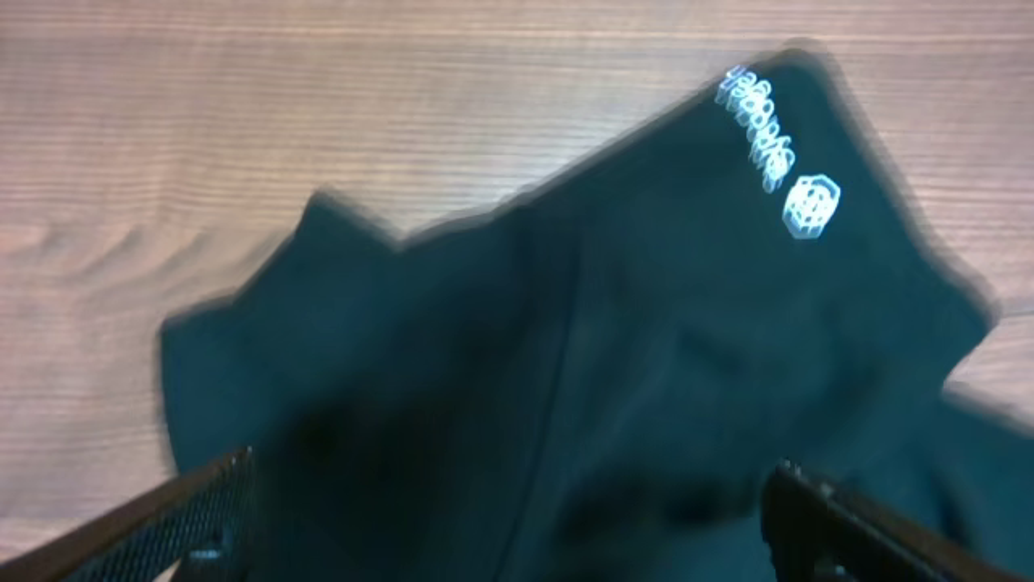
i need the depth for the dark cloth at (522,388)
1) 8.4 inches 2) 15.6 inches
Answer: 1
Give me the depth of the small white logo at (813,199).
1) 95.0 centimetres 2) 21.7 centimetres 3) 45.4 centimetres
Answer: 2
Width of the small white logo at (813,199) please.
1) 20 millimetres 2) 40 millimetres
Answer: 1
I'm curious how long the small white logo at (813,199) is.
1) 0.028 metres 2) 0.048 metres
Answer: 1
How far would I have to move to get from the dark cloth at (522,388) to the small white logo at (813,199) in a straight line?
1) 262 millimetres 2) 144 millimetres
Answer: 2
